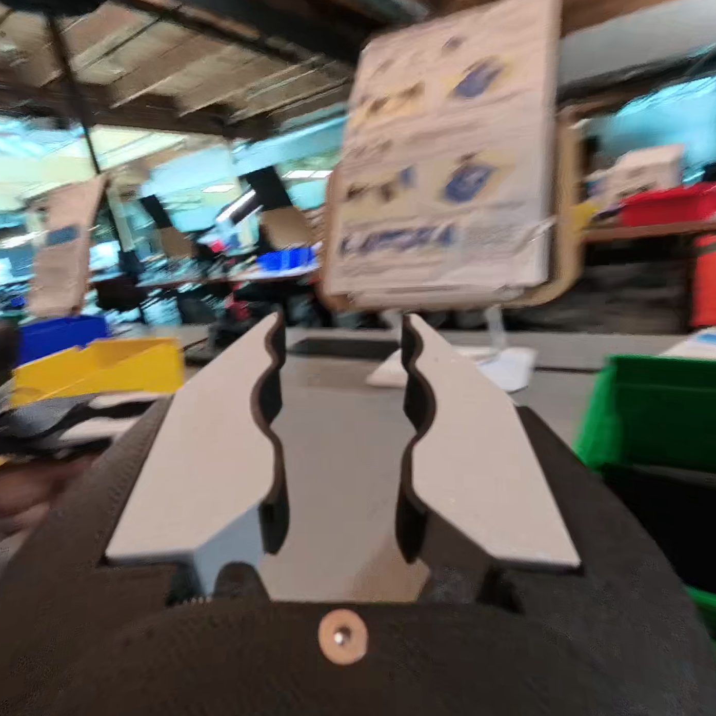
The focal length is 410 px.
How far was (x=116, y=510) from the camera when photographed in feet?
0.223

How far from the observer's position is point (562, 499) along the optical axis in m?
0.073

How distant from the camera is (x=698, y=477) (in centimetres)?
31.2

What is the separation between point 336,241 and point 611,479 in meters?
0.465

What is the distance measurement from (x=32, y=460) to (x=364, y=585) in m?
0.289

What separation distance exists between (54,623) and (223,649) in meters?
0.025

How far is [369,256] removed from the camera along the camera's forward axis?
57.1 cm

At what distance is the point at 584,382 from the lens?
0.545m

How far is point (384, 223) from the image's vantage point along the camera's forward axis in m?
0.567

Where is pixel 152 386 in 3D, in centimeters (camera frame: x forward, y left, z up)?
(61.8, 31.3, -4.2)

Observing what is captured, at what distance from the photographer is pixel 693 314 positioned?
1781mm

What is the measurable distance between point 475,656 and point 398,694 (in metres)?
0.010

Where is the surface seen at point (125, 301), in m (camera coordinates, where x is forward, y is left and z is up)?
(4.436, 2.557, 0.622)

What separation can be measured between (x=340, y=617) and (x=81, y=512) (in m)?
0.047

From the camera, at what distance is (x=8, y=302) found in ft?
13.603

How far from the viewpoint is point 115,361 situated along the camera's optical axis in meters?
0.726

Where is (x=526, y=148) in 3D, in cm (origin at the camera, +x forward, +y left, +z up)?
(49.6, -20.0, 25.1)
